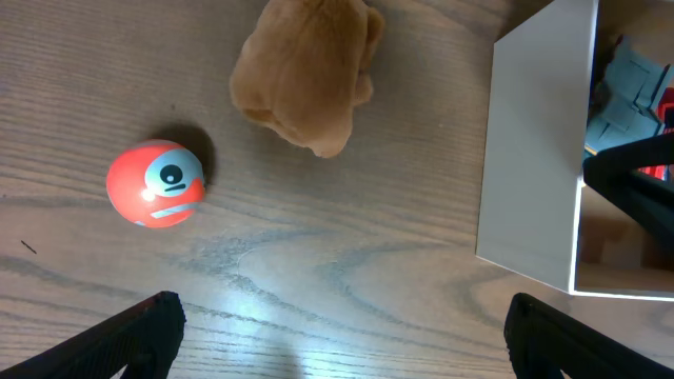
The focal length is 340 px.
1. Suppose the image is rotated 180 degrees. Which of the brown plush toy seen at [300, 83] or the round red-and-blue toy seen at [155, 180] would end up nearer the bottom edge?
the brown plush toy
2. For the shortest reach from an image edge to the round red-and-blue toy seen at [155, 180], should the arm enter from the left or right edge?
left
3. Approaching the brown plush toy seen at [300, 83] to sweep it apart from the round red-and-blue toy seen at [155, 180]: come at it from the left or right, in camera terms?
left
